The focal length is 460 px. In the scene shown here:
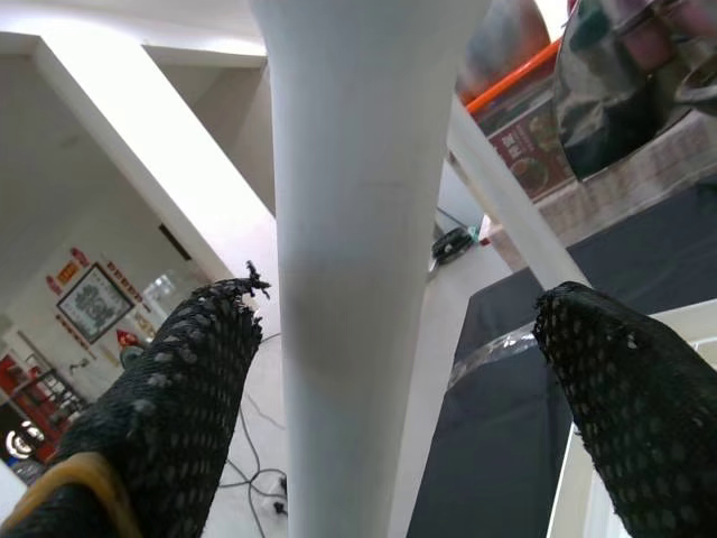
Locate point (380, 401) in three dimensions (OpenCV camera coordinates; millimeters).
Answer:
(5, 30, 99)

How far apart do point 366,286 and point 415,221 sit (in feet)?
0.051

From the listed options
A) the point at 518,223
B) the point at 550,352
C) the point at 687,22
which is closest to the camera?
the point at 550,352

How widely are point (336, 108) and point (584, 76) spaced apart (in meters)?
0.984

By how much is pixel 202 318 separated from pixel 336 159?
36 mm

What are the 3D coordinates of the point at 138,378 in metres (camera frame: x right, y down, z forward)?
(-0.031, 0.016, 0.063)

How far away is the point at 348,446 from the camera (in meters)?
0.106

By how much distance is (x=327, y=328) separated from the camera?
9.2 centimetres

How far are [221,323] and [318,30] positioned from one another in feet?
0.166

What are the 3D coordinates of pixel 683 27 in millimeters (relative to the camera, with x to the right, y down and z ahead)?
(600, -438, 828)

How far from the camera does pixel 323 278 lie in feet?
0.288

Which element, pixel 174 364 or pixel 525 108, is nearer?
pixel 174 364

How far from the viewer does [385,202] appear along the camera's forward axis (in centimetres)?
8.3

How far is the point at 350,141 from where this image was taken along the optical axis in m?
0.072

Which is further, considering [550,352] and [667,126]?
[667,126]

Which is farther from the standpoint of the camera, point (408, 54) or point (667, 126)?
point (667, 126)

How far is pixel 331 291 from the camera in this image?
0.292 ft

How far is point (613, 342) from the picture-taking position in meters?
0.074

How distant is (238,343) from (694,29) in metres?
1.063

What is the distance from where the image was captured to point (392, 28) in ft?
0.210

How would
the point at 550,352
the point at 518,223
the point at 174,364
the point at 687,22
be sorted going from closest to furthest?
the point at 174,364 < the point at 550,352 < the point at 518,223 < the point at 687,22

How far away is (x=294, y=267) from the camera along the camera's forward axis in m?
0.093

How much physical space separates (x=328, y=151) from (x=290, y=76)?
0.043 ft
